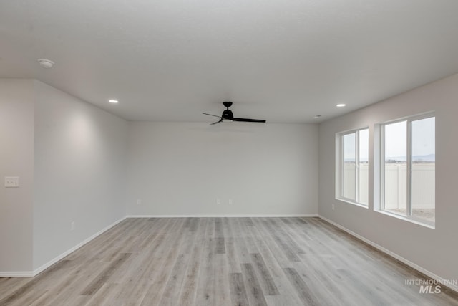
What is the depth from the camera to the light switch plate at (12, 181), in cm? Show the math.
Opposite edges: (4, 181), (19, 181)
True size across the line of sight ≈ 18.8 cm
Size in pixels = 19 − 4 = 15 px
Focal length ≈ 220 px
Distance = focal length × true size / size in pixels = 220 × 18.8 / 15 = 275.7 cm
